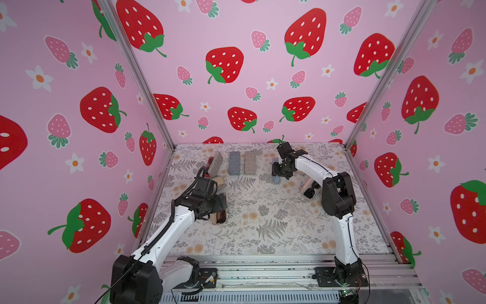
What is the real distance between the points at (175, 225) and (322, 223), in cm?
70.2
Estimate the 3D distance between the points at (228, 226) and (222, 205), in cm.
18.5
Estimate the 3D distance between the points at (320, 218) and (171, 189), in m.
0.804
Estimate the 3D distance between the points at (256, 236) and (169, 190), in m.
0.536
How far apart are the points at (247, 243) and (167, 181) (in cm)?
57.6
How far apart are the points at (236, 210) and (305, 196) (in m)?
0.377
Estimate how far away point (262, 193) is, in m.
1.014
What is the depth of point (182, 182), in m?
1.056
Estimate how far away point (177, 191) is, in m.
1.018
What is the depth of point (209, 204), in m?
0.700
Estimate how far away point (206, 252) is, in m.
0.820
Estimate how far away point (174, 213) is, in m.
0.526
